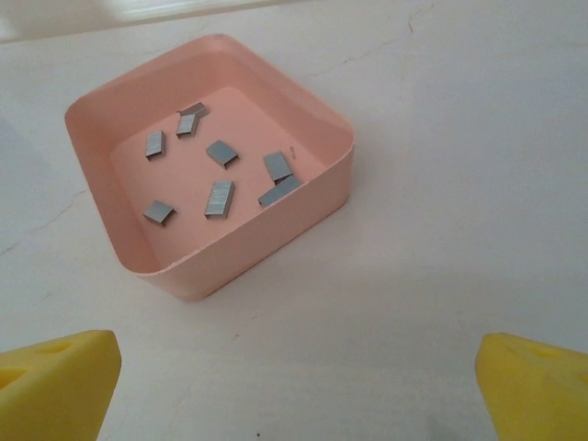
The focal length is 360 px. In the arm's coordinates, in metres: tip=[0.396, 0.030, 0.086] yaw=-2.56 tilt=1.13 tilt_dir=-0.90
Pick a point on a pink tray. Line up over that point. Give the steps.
Pink tray: pixel (262, 114)
Spot straight below the gripper: (327, 403)
Offset right in the picture ~ -0.038 m
Offset up in the picture ~ 0.196 m
Picture right, in the arm's axes = (cos(yaw), sin(yaw)) = (cos(-2.56), sin(-2.56)) = (-0.836, -0.549)
Picture up, in the arm's axes = (-sin(yaw), cos(yaw)) = (0.549, -0.836)
Move = offset right * picture right + offset up * picture up = -0.038 * (-0.836, -0.549) + 0.196 * (0.549, -0.836) = (0.139, -0.143) m
Target = tip + move = (0.396, 0.030) + (0.139, -0.143) = (0.535, -0.113) m
Length of the move = sqrt(0.139**2 + (-0.143)**2) = 0.199 m
Lined up already (within 0.02 m)? 0.199 >= 0.02, so no
